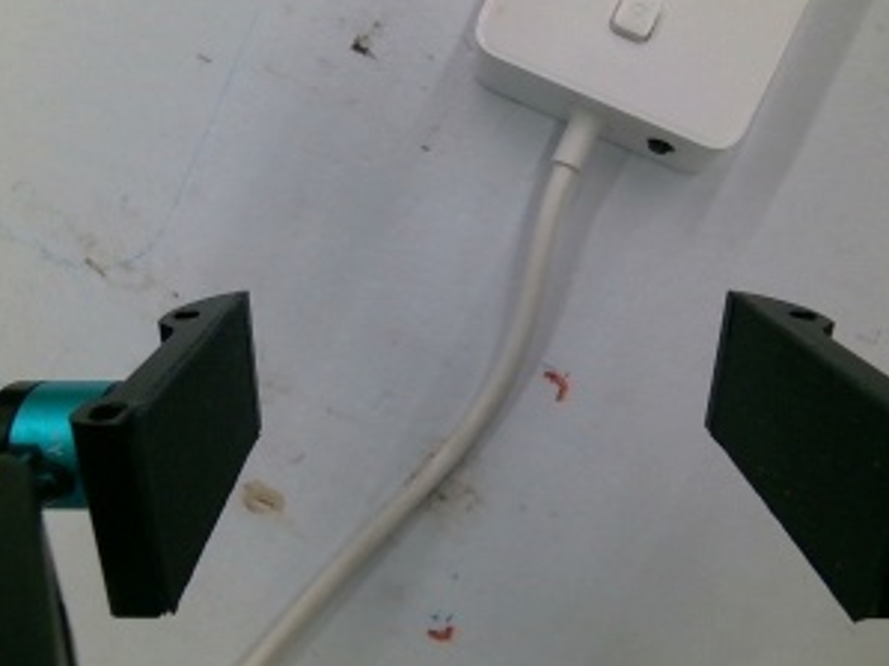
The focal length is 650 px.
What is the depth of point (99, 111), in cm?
23.7
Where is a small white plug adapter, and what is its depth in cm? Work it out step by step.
Pixel: (649, 46)
Edges: (483, 68), (774, 68)
Size in the image = 774 - 483 = 291 px
True size ≈ 8.5 cm
Depth = focal length * true size / size in the image = 650 * 8.5 / 291 = 19.0 cm
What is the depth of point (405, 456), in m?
0.23
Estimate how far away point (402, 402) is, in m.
0.23
